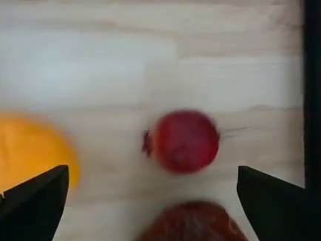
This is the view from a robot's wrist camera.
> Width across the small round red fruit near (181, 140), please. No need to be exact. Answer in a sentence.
A gripper closing on the small round red fruit near (181, 140) needs an opening of about 4 cm.
